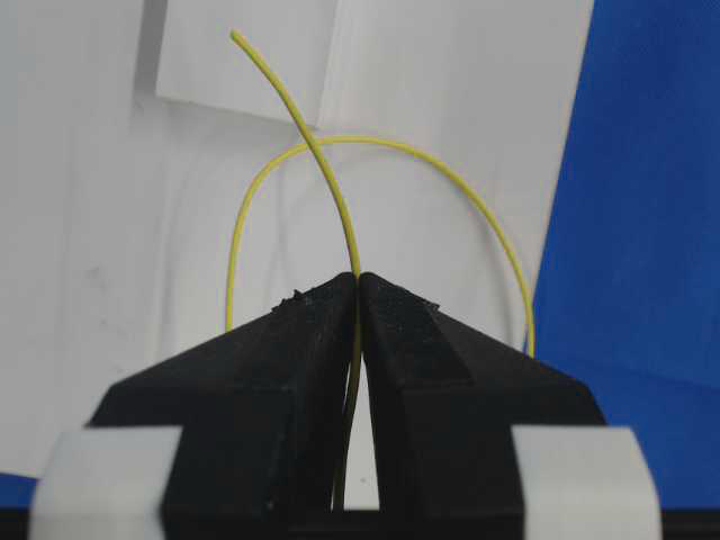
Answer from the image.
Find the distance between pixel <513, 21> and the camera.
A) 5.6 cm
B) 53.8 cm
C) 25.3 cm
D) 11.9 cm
C
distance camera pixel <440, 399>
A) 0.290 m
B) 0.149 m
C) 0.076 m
C
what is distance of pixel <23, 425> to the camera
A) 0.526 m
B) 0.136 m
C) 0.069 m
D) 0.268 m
D
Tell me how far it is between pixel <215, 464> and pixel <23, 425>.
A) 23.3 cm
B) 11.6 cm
A
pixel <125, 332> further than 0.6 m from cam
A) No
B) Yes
A
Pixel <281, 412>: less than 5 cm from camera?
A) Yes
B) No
B
